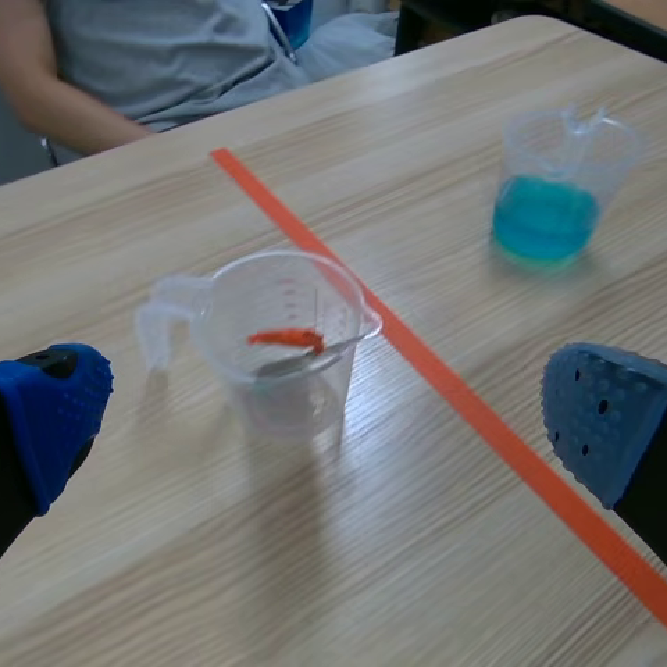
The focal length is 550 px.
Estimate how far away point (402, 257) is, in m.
0.438
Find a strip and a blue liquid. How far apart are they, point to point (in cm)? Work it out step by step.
Strip: pixel (617, 555), depth ≈ 29.2 cm
Blue liquid: pixel (546, 218), depth ≈ 39.8 cm
Offset in the image plane ≈ 20.6 cm
Depth offset = 39.8 - 29.2 = 10.6 cm
Total distance = √(offset in the image plane² + depth offset²) = √(20.6² + 10.6²) = 23.2 cm
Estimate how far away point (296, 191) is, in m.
0.494
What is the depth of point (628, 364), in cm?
8.6
